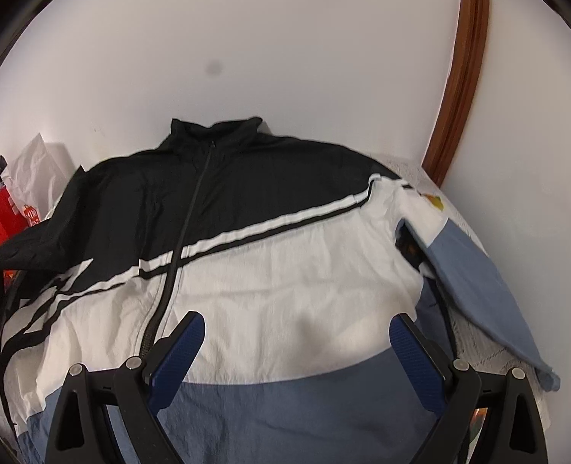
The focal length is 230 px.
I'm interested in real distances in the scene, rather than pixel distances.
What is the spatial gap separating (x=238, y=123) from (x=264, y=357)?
1.516 feet

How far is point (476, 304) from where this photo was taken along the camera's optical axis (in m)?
0.224

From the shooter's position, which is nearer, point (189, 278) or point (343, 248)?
point (189, 278)

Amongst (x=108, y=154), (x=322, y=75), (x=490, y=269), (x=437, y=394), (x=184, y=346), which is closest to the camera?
(x=437, y=394)

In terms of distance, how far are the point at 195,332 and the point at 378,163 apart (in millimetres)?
450

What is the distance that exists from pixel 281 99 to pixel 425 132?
38.2 cm

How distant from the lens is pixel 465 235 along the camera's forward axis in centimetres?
33.2

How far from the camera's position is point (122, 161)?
399 millimetres

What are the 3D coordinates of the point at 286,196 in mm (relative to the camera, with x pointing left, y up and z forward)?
(-1, 56, 366)

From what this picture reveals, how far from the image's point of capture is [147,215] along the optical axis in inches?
12.56

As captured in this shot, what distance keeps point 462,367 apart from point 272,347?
16.6 cm

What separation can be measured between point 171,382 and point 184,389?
0.111m

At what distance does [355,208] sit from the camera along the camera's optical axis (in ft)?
1.155

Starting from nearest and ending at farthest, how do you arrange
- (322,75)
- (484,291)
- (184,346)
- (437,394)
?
(437,394) → (184,346) → (484,291) → (322,75)

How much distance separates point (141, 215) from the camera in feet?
1.040

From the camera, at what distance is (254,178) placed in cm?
39.8

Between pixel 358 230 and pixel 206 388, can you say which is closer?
pixel 206 388

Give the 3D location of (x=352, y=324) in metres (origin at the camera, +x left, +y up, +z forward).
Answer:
(-0.067, -0.091, 0.214)

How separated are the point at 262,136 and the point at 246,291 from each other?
350 millimetres

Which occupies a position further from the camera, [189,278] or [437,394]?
[189,278]

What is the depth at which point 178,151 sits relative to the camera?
1.443 feet

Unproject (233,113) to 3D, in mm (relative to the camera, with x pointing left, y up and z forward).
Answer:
(116, 264, 466)

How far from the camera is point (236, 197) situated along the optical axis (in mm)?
358
